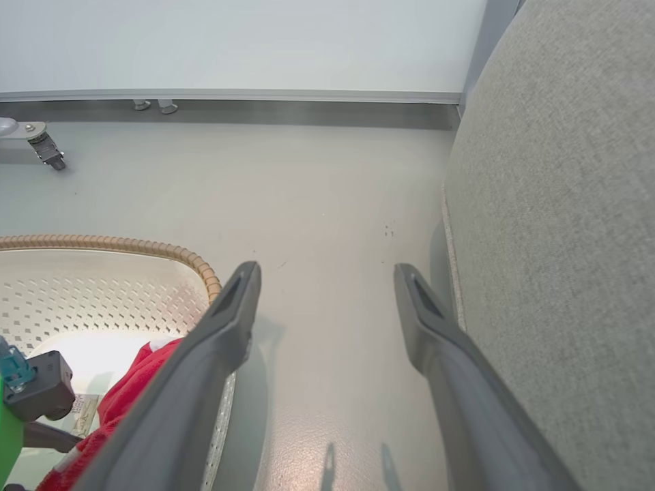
closer to camera (the spot at (154, 267) vs the seat located at (615, 239)):
the seat located at (615, 239)
range to the spot at (450, 116):
64 centimetres
the spot at (24, 333) camera distance:
34 centimetres
